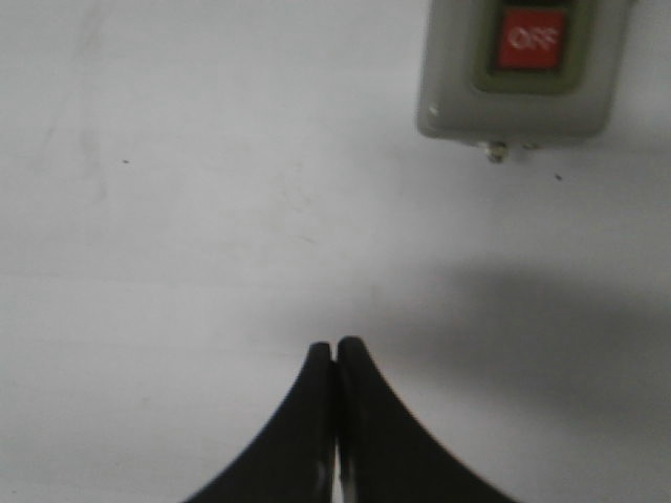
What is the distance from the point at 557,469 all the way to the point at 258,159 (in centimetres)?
19.1

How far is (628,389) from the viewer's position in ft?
0.74

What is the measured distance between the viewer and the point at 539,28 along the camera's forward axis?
160mm

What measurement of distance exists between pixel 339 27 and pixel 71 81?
0.12 m

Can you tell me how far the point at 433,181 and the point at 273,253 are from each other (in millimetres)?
77

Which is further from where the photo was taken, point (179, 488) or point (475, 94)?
point (179, 488)

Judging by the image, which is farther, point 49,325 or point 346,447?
point 49,325

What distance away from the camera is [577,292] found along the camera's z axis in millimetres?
222

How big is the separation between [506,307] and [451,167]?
6.6 centimetres

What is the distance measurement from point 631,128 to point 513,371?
11.3 centimetres

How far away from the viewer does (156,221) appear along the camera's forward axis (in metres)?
0.23

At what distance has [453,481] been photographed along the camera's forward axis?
0.06 metres

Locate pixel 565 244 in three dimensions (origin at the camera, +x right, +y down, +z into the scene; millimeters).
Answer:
(99, 2, 220)

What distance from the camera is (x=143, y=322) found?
0.778 ft

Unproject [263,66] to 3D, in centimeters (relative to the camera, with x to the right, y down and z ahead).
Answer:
(-2.9, -7.3, 21.9)

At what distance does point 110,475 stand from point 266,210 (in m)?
0.15

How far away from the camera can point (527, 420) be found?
0.23 meters

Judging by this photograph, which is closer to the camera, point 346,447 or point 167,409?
point 346,447

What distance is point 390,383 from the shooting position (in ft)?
0.77

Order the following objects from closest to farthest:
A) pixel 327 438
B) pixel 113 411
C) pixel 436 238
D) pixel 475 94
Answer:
1. pixel 327 438
2. pixel 475 94
3. pixel 436 238
4. pixel 113 411

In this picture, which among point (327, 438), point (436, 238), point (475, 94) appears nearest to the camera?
point (327, 438)

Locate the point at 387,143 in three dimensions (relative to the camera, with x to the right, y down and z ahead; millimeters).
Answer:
(24, -41, 220)

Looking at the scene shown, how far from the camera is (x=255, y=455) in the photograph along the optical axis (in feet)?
0.23
